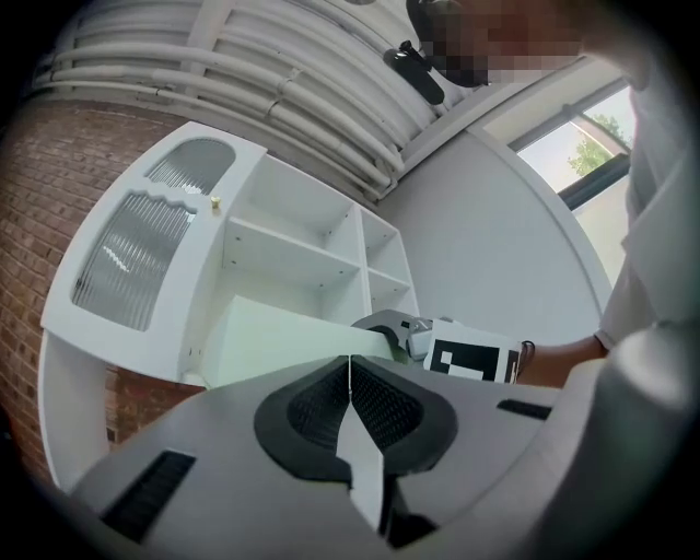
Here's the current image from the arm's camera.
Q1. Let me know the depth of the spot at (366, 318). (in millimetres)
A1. around 218 mm

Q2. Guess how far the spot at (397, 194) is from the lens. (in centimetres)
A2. around 138.9 cm

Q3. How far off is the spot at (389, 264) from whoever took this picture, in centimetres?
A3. around 80.8 cm

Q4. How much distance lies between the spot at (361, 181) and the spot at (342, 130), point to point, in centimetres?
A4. around 40.4 cm

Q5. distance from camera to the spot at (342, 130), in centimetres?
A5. around 94.7 cm

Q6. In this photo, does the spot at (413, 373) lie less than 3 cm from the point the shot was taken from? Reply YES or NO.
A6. NO

